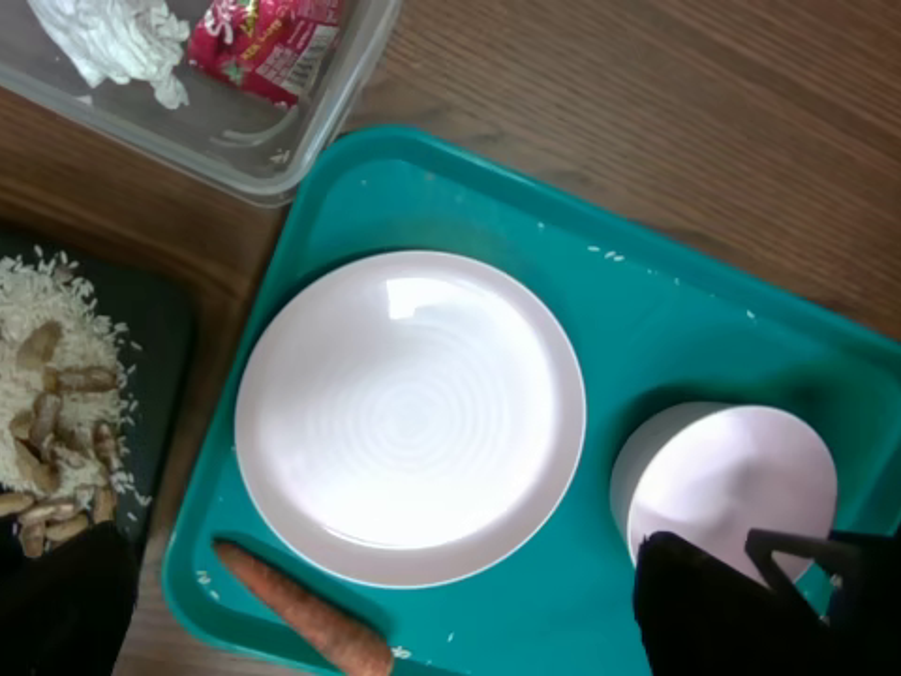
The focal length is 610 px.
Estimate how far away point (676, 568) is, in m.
0.084
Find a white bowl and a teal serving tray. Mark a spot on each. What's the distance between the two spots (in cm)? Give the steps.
White bowl: pixel (413, 400), depth ≈ 33.7 cm
Teal serving tray: pixel (684, 331), depth ≈ 35.0 cm
Difference across the image ≈ 16.1 cm
Depth difference = 35.0 - 33.7 = 1.3 cm
Straight-line distance = √(difference across the image² + depth difference²) = √(16.1² + 1.3²) = 16.2 cm
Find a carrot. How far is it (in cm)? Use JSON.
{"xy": [342, 639], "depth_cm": 34.1}
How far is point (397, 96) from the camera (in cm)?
31.0
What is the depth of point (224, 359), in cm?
32.7
